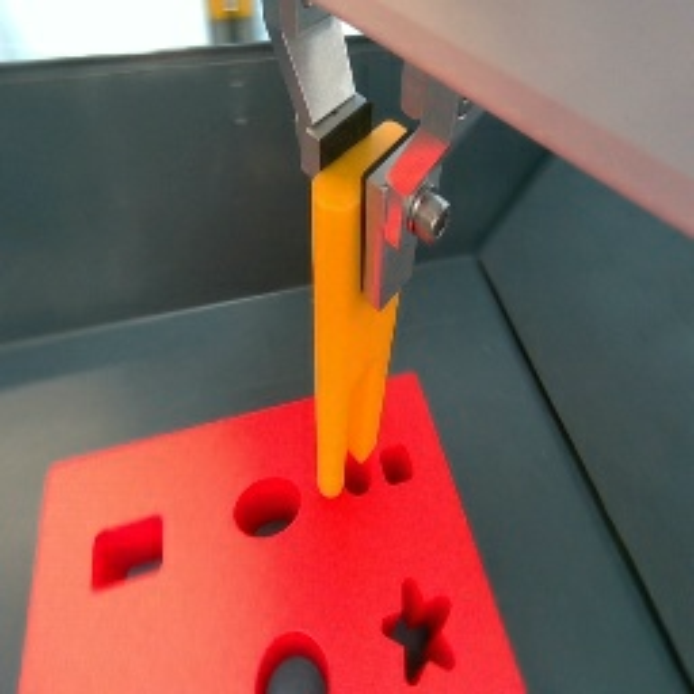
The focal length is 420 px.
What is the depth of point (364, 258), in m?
0.138
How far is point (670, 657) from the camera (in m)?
0.259
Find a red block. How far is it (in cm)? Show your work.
Location: (207, 557)
Endpoints: (42, 535), (470, 535)
Span in pixels = 470 - 42 = 428 px
Real span ≈ 23.3 cm
Distance from the camera = focal length · real span / span in pixels = 420 · 23.3 / 428 = 22.9 cm
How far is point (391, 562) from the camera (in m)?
0.228
